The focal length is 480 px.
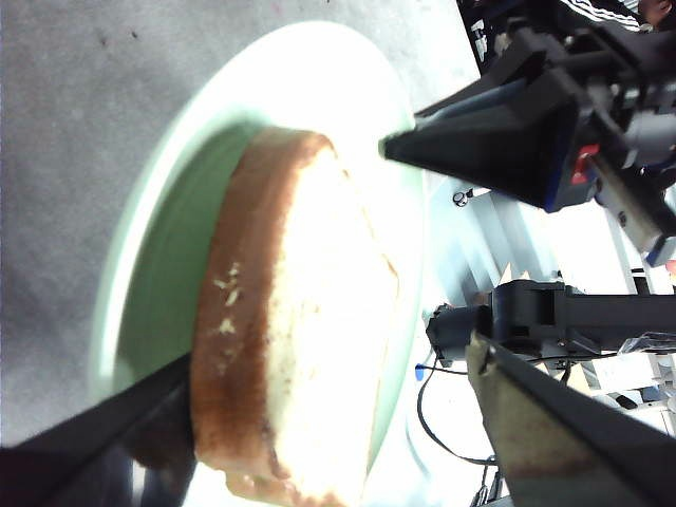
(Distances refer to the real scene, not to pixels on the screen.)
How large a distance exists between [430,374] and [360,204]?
43.0 centimetres

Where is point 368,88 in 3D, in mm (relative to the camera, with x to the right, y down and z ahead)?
(9, -70, 203)

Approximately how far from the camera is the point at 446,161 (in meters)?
0.24

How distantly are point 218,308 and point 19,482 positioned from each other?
4.0cm

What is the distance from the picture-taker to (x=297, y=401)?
110 mm

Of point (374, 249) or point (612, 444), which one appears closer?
point (612, 444)

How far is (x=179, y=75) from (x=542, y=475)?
33.0 centimetres

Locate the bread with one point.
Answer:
(296,317)

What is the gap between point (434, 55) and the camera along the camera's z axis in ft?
2.30

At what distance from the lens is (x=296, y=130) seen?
0.380ft

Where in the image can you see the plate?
(158, 264)

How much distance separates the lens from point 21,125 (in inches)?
10.07

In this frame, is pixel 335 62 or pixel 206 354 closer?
pixel 206 354

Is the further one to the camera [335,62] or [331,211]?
[335,62]

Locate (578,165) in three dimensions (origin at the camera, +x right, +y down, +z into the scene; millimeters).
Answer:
(107, -41, 221)

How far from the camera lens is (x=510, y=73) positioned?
9.61 inches

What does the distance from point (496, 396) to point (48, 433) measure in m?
0.09

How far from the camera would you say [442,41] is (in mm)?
726

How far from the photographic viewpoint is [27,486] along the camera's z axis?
2.44 inches
